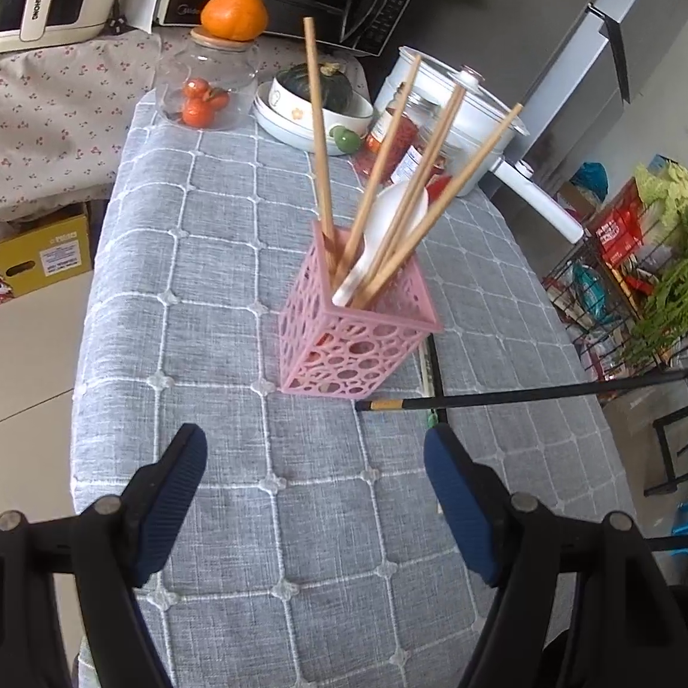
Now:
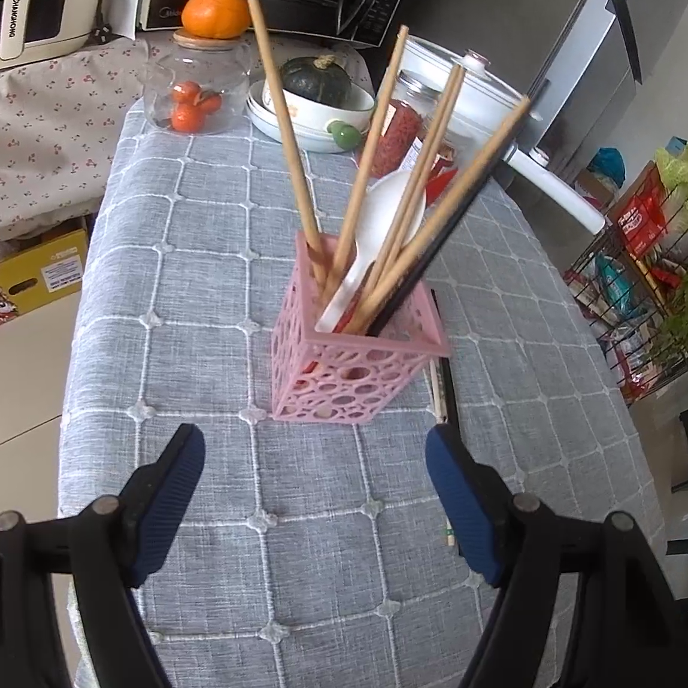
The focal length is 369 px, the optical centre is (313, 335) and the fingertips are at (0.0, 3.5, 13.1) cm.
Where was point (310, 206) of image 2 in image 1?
[329, 200]
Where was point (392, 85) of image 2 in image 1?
[405, 101]
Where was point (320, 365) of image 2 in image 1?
[332, 337]
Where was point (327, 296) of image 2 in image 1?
[337, 280]
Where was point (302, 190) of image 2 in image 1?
[324, 185]
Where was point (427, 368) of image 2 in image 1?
[417, 353]
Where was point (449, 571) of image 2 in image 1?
[440, 537]
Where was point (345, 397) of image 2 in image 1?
[349, 371]
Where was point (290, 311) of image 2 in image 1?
[303, 292]
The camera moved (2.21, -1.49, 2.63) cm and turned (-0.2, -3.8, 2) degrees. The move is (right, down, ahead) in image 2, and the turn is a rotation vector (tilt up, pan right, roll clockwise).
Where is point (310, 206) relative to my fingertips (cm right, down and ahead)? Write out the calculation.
In image 1: (329, 200)
Lens distortion: small
With the camera's turn undone = (329, 200) rotated by (0.2, 3.8, -2) degrees = (349, 197)
Shift in x = 349 - 310 = 39 px
Pixels from centre = 349 - 313 = 36 px
Depth = (focal length * move right - pixels from centre * move ahead) / shift = (369 * 2.21 - 36 * 2.63) / 39 = (815.49 - 94.68) / 39 = 720.81 / 39 = 18.5 cm
Right of the camera ≈ -0.2 cm
Down from the camera ≈ -6.7 cm
From the fingertips = (right, down, depth) - fingertips = (-0.2, -6.7, 18.5) - (0.0, 3.5, 13.1) = (-0.2, -10.2, 5.4) cm
Between the fingers? no
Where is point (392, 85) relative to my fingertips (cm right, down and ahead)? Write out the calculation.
In image 1: (405, 101)
Lens distortion: too large to triangulate
Estimated depth ≈ 15.6 cm
Right of the camera ≈ 4.1 cm
Down from the camera ≈ -12.9 cm
From the fingertips = (right, down, depth) - fingertips = (4.1, -12.9, 15.6) - (0.0, 3.5, 13.1) = (4.1, -16.4, 2.5) cm
Between the fingers? no
